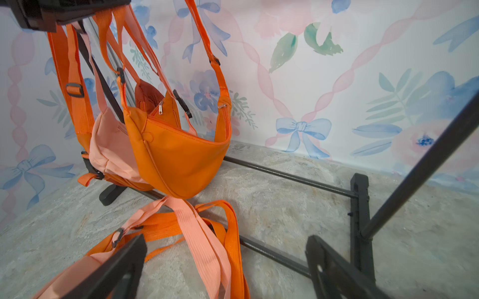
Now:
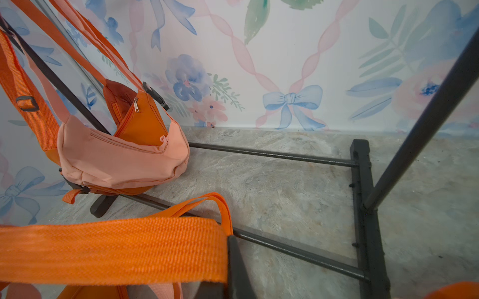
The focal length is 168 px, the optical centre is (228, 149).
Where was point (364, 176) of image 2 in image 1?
[362, 207]
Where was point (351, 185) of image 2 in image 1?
[349, 214]
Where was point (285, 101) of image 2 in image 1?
[296, 127]
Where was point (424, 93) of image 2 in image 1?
[420, 143]
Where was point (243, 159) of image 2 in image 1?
[251, 173]
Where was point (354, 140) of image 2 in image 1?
[355, 174]
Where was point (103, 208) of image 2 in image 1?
[112, 197]
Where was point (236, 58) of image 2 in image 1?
[259, 82]
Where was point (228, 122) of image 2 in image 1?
[240, 137]
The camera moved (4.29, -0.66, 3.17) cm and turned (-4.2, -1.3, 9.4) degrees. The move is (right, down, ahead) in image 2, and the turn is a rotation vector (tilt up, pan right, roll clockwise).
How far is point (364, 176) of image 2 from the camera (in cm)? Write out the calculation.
In image 1: (362, 207)
Lens distortion: small
With the camera's turn undone = (362, 207) rotated by (4.2, 1.3, -9.4) degrees = (373, 172)
Shift in x = 373 − 364 = 9 px, too small to triangulate
Depth ≈ 30.7 cm
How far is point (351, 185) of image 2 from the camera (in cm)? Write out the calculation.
In image 1: (349, 214)
Lens distortion: small
With the camera's turn undone = (349, 214) rotated by (4.2, 1.3, -9.4) degrees = (360, 181)
Shift in x = 360 − 351 = 9 px, too small to triangulate
Depth ≈ 32.2 cm
